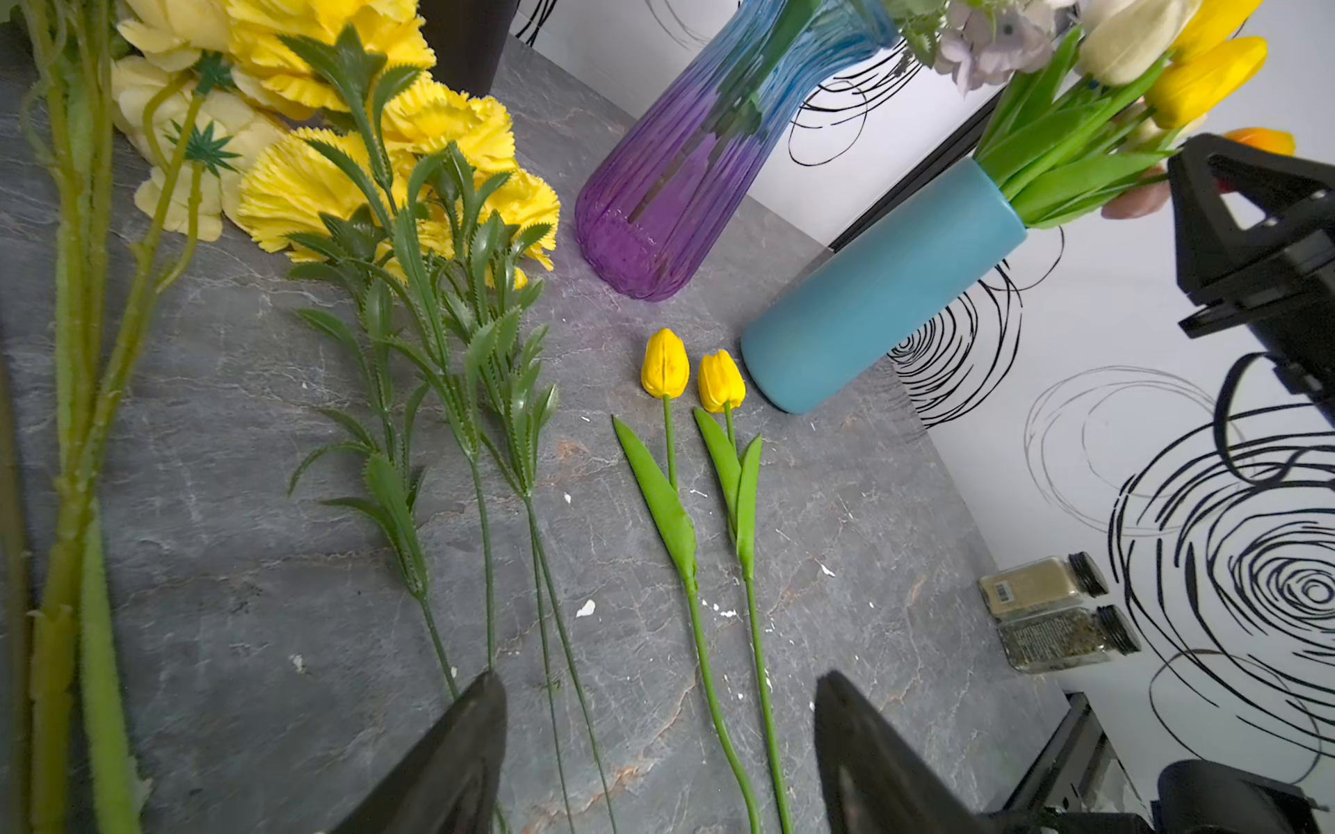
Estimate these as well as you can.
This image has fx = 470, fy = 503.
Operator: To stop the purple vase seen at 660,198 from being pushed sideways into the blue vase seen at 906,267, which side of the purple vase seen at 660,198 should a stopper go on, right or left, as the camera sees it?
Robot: right
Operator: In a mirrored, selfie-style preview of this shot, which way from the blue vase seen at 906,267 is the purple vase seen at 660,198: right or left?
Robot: right
